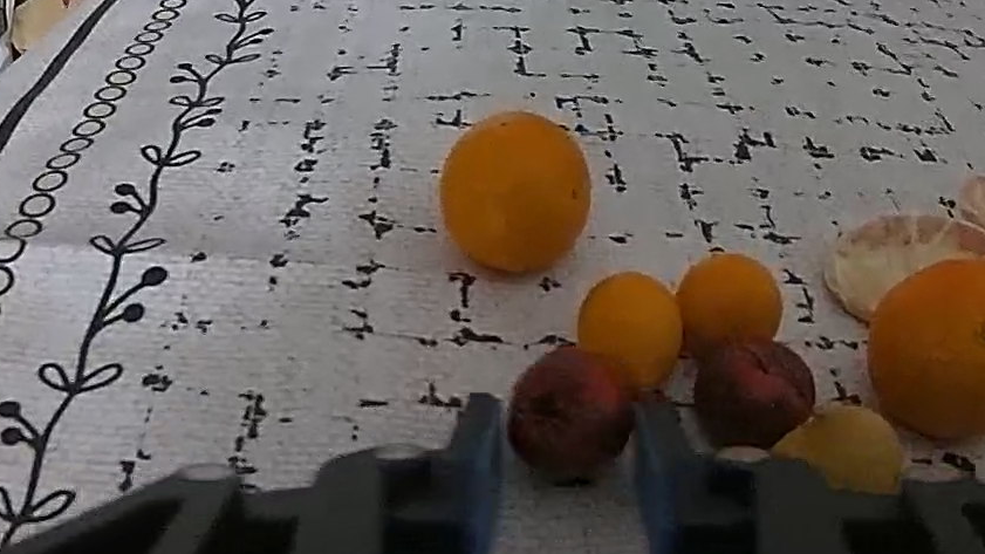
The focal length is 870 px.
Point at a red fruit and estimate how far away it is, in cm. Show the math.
Position in the image: (572, 402)
Edges: (525, 460), (618, 368)
Apparent size = sqrt((618 - 525)^2 + (460 - 368)^2) = 131 px
True size: about 2.4 cm
Distance = focal length * true size / apparent size = 870 * 2.4 / 131 = 15.9 cm
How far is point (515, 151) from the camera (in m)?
0.204
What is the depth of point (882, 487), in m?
0.153
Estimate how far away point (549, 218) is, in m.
0.205
